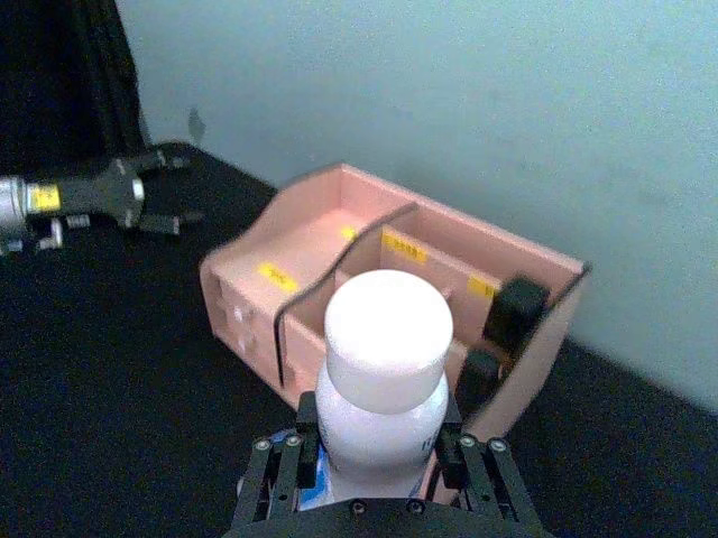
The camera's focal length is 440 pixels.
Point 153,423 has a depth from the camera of 37 cm.
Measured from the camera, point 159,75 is 88 cm away.
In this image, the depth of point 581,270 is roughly 34 cm.
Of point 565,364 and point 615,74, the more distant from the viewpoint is point 565,364.
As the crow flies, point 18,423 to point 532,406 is 44 cm.
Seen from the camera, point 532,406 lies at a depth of 40 cm.
